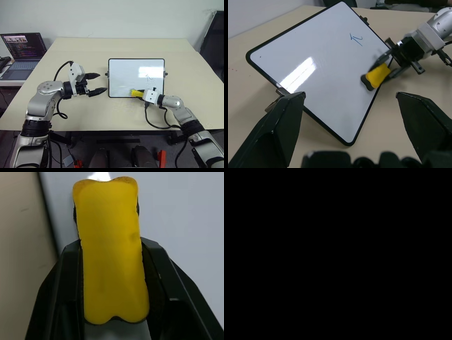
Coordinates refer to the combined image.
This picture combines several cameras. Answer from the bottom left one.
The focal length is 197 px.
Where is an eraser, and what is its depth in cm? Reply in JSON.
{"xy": [110, 253], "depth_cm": 8.1}
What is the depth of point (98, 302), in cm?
7.6
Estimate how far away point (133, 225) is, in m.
0.087
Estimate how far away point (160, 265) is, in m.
0.072
